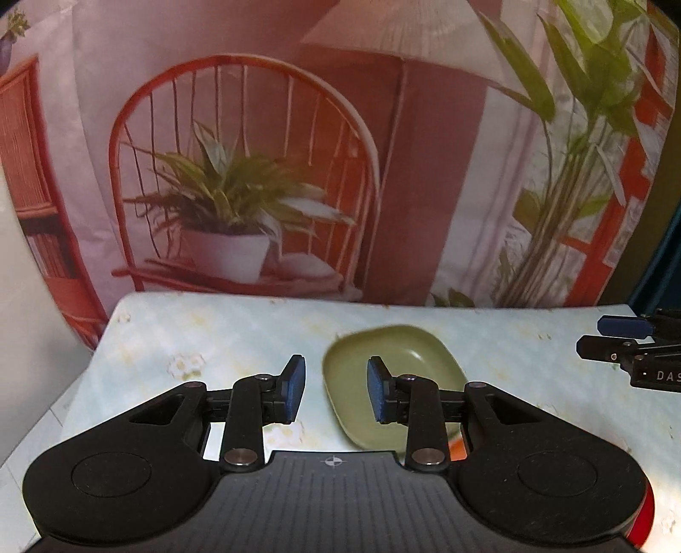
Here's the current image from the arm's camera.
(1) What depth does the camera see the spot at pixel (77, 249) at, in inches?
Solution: Somewhere near 18.1 inches.
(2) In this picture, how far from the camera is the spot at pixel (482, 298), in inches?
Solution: Approximately 20.3 inches.
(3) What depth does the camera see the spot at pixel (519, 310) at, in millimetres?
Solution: Somewhere near 464 millimetres.
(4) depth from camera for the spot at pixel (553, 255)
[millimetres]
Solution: It's about 442 millimetres away.
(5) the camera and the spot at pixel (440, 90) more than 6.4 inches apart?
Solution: yep
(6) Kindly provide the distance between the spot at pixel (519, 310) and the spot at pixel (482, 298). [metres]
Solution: Around 0.074 metres.
